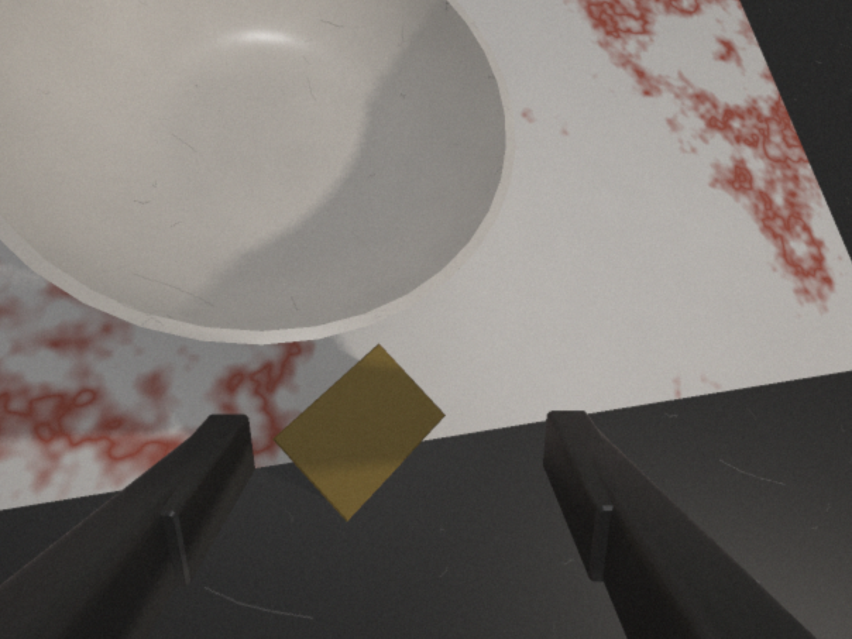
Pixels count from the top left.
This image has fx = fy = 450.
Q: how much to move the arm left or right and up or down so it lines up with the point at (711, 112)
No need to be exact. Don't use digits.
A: Fourteen centimetres to the right; nine centimetres up
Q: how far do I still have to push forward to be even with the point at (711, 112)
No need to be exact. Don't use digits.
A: Thirteen centimetres
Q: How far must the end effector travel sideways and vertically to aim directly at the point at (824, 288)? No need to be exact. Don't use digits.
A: Eighteen centimetres to the right; one centimetre up
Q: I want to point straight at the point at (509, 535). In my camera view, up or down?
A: Down
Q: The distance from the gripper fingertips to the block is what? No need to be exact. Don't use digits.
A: One centimetre
